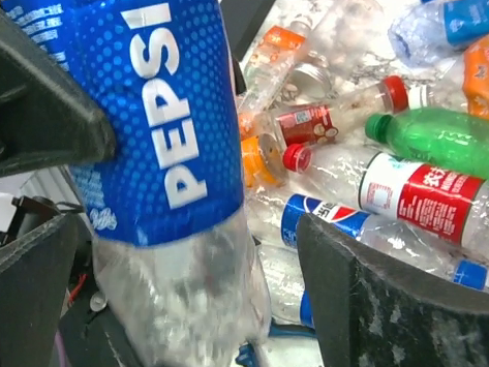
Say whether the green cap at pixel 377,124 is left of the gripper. no
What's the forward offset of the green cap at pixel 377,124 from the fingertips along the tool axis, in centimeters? 23.6
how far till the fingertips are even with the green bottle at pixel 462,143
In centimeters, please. 16.2
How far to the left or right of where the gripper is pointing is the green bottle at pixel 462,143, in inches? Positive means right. 9.3
